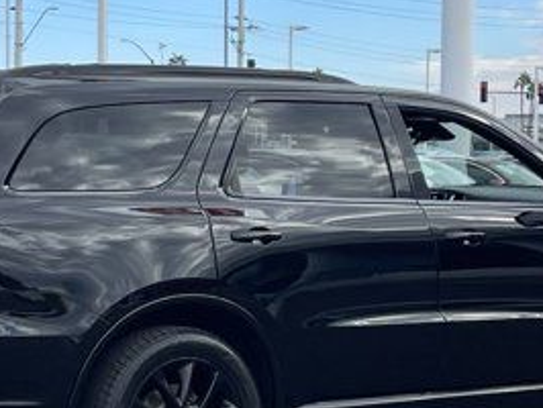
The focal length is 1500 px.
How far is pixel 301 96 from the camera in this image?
21.3ft

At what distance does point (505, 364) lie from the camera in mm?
6770

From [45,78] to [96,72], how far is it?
269 millimetres

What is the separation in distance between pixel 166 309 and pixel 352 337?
0.86 m

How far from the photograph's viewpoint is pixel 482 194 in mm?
6947

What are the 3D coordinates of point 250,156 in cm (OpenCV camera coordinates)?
(-9, -20, 628)

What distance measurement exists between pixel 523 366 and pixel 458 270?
0.60 m

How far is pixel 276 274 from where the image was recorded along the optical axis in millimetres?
6073

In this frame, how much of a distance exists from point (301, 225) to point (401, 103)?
0.95m

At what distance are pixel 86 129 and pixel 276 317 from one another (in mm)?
1072

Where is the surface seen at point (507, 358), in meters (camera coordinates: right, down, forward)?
(1.07, 0.70, 6.77)

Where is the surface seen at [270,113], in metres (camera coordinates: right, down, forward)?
(0.00, -0.39, 6.42)

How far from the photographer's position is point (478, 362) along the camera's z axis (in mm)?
6675

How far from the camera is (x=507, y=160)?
714 cm

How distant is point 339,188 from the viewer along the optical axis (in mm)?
6449

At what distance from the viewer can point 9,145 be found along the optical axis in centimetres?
573

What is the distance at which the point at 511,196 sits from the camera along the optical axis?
6995mm

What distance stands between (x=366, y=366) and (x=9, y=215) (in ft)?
5.58
